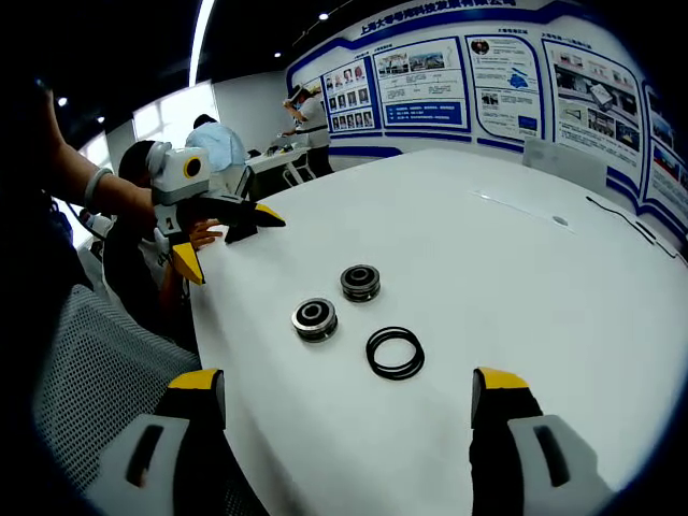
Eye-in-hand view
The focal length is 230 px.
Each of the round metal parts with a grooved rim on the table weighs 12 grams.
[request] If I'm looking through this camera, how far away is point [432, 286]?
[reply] 23.5 centimeters.
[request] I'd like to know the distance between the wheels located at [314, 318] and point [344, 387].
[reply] 6.7 centimeters.
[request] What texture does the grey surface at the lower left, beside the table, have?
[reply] A fine mesh
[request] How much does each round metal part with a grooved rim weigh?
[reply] Each one weighs 12 grams.
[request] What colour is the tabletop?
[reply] White
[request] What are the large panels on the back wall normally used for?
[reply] They are used to display information and pictures for people to read and look at.
